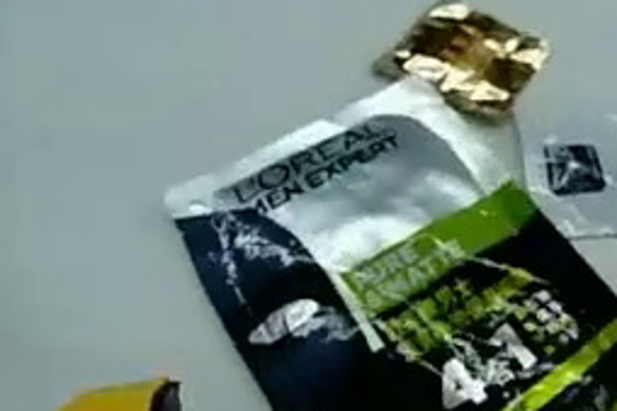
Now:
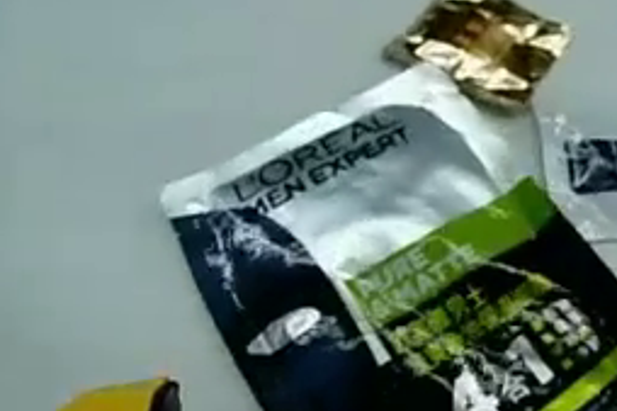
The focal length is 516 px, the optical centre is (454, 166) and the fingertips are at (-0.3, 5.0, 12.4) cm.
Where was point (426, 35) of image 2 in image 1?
[413, 50]
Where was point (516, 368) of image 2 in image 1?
[501, 354]
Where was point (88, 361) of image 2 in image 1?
[90, 358]
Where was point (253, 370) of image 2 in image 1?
[255, 357]
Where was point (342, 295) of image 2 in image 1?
[338, 287]
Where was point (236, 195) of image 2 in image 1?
[237, 197]
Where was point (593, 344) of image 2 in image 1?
[573, 331]
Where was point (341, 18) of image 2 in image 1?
[329, 31]
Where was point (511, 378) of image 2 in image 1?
[496, 363]
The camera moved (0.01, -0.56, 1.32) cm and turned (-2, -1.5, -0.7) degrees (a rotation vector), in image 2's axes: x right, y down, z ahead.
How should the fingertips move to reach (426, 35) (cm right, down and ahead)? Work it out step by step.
In image 1: (413, 50)
Lens distortion: small
With the camera's turn undone = (413, 50) rotated by (2, 1.5, 0.7) degrees = (428, 31)
Disparity in y = 31 − 35 = -4 px, too small to triangulate
Estimated depth ≈ 21.7 cm
Right of the camera = (x − centre x) × depth / focal length = (426 − 454) × 21.7 / 516 = -1.2 cm
Down from the camera = (y − centre y) × depth / focal length = (35 − 166) × 21.7 / 516 = -5.5 cm
Offset = (right, down, depth) − fingertips = (-1.2, -5.5, 21.7) − (-0.3, 5.0, 12.4) = (-0.9, -10.5, 9.3) cm
Would the fingertips close on that exact spot? no
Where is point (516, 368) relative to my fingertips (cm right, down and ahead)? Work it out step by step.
In image 1: (501, 354)
Lens distortion: too large to triangulate
Estimated depth ≈ 14.3 cm
Right of the camera ≈ 1.8 cm
Down from the camera ≈ 5.9 cm
Offset = (right, down, depth) − fingertips = (1.8, 5.9, 14.3) − (-0.3, 5.0, 12.4) = (2.1, 0.9, 1.9) cm
Would the fingertips close on that exact spot? no
